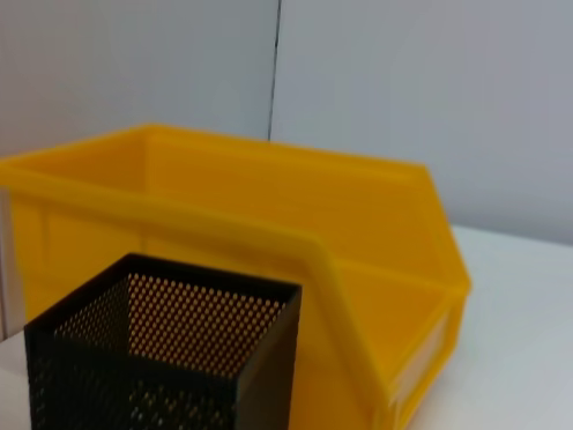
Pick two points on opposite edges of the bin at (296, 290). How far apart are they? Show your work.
Real span ~ 9.4 cm
Edge pixels: (30, 404), (289, 404)
Span in pixels = 289 - 30 = 259 px
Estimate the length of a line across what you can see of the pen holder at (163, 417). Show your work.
Real span ~ 9.5 cm
Edge pixels: (30, 404), (290, 404)
Span in pixels = 290 - 30 = 260 px
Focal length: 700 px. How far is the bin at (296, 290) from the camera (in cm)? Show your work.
Distance from the camera = focal length * real span / span in pixels = 700 * 9.4 / 259 = 25.4 cm
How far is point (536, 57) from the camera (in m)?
0.62
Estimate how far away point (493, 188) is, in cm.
67.5
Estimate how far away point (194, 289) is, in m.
0.27
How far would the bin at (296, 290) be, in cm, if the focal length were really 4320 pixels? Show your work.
Distance from the camera = focal length * real span / span in pixels = 4320 * 9.4 / 259 = 156.8 cm
